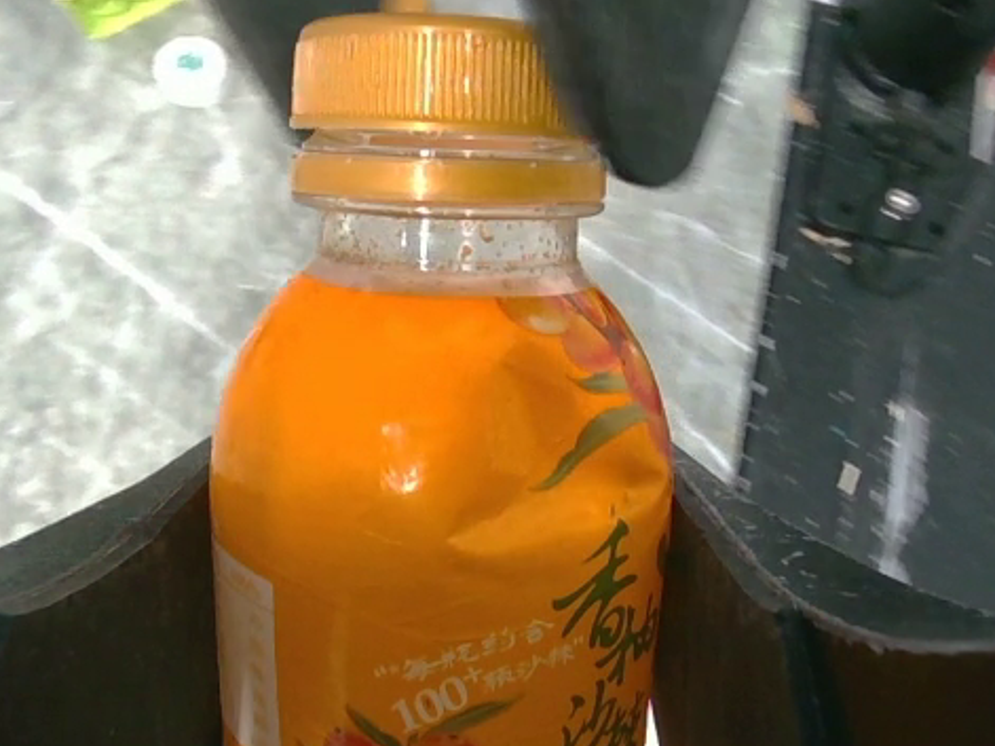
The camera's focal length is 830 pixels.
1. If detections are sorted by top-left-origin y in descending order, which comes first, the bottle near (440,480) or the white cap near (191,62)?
The bottle.
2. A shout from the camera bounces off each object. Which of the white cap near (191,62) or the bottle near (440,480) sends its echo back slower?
The white cap.
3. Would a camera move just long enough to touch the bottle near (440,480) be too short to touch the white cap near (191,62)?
Yes.
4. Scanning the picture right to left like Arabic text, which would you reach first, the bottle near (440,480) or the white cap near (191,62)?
The bottle.
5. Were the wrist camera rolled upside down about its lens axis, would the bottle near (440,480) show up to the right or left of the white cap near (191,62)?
Left.
